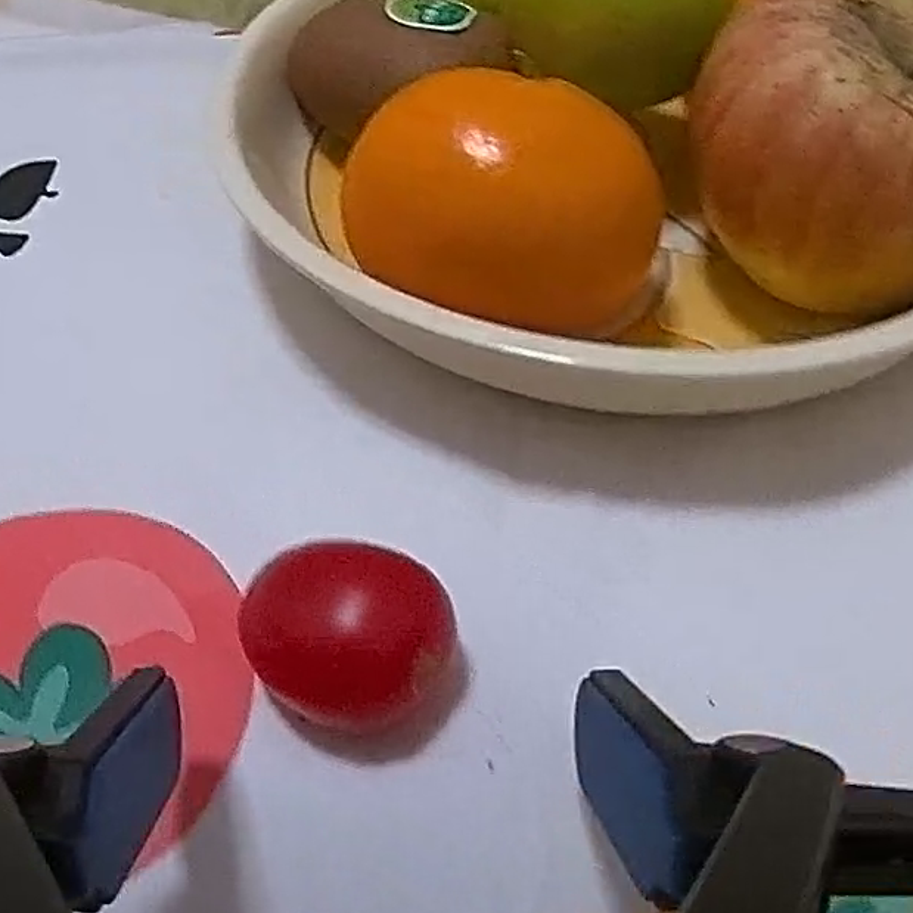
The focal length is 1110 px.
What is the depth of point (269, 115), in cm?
26.0
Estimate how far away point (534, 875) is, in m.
0.159
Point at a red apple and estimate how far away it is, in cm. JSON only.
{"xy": [856, 127], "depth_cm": 17.7}
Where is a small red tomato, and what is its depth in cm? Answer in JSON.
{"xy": [348, 633], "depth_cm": 16.7}
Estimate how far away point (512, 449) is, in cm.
21.5
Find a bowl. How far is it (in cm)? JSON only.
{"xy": [717, 387], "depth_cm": 18.4}
